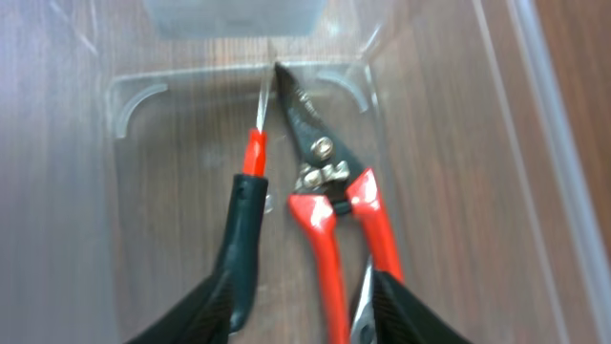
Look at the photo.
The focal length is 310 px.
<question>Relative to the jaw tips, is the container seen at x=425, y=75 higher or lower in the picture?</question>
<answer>higher</answer>
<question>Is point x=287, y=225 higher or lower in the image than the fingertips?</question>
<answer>higher</answer>
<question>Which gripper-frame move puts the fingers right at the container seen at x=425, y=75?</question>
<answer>8.4 cm to the right, 4.3 cm up, 15.1 cm forward</answer>
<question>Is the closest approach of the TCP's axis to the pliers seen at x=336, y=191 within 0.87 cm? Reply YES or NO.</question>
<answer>NO</answer>
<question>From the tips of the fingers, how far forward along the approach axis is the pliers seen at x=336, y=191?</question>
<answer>8.0 cm</answer>
